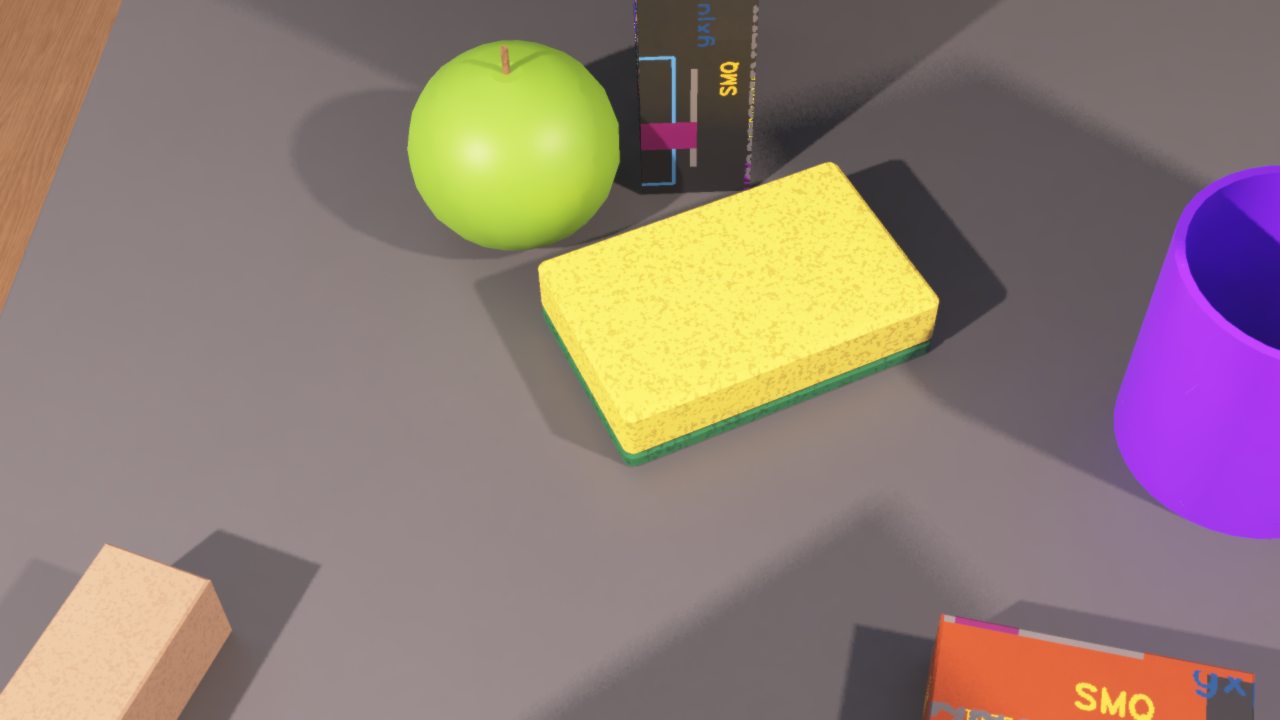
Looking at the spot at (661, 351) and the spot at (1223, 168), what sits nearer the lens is the spot at (661, 351).
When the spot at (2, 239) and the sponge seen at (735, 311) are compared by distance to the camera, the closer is the sponge seen at (735, 311).
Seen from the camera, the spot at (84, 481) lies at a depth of 51.6 centimeters.
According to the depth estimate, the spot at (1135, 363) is 49.9 centimeters from the camera.
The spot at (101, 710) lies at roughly 43.4 centimeters from the camera.
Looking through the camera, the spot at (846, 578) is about 49.0 centimeters away.
